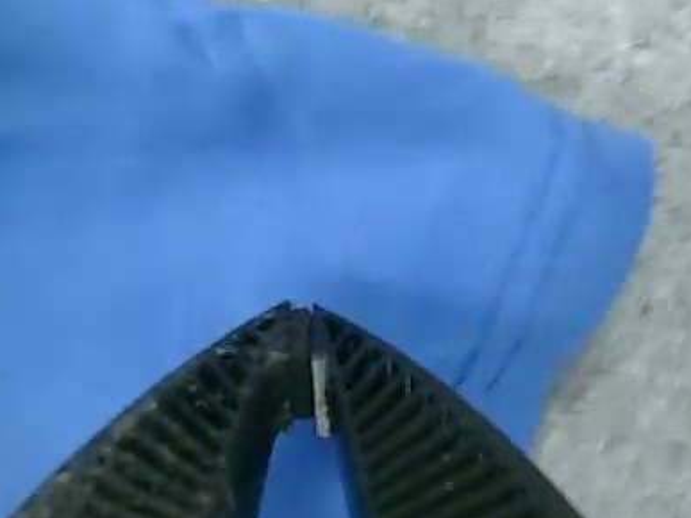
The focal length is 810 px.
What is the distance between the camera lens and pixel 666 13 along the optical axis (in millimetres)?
168

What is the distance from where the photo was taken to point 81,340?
0.146m

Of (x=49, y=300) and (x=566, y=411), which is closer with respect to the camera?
(x=49, y=300)

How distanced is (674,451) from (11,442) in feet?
0.437

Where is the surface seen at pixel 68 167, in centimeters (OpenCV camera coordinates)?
(-4.9, -1.6, 14.3)

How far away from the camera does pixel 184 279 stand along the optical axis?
0.482 ft

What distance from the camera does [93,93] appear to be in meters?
0.141

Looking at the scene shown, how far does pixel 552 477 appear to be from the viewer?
17.0 centimetres

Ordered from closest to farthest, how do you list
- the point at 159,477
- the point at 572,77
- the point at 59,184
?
the point at 159,477 → the point at 59,184 → the point at 572,77

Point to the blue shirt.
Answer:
(36, 183)

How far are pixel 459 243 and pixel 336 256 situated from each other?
0.075ft

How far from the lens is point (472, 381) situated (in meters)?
0.154

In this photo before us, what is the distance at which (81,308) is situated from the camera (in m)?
0.146

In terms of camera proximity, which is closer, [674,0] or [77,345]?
[77,345]

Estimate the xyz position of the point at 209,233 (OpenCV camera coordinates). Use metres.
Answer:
(-0.025, -0.005, 0.147)

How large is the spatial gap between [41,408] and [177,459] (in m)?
0.059

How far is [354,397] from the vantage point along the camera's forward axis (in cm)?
11.3
